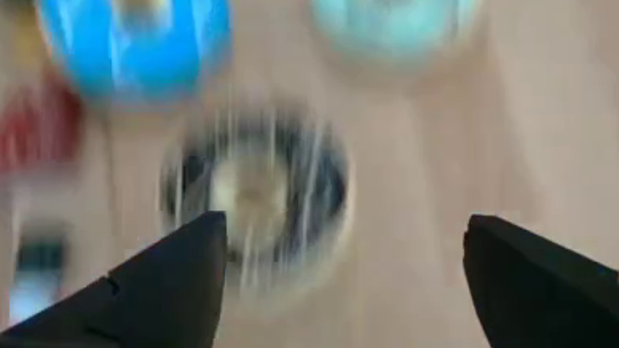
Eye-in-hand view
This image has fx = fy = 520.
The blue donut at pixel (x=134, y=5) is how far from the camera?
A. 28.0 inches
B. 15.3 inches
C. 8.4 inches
C
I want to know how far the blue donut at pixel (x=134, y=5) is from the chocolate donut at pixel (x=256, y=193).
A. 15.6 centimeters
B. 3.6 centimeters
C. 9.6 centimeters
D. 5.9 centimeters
C
